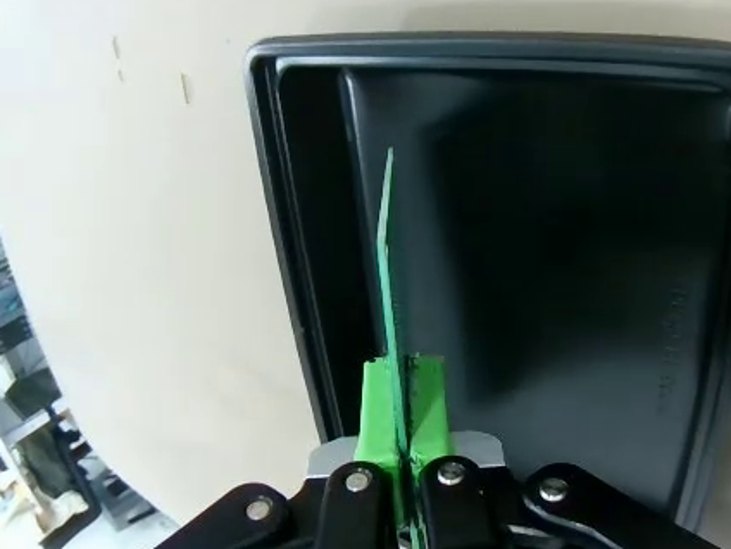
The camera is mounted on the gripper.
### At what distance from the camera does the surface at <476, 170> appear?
Measured from the camera, the surface at <476, 170> is 16.8 cm away.

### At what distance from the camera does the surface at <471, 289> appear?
Measured from the camera, the surface at <471, 289> is 18.8 cm away.

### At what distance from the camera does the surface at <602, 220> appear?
Measured from the camera, the surface at <602, 220> is 15.1 cm away.

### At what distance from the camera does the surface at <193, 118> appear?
Measured from the camera, the surface at <193, 118> is 24.7 cm away.

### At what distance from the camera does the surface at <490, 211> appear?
Measured from the camera, the surface at <490, 211> is 17.1 cm away.

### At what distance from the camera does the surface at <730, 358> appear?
Measured from the camera, the surface at <730, 358> is 11.8 cm away.

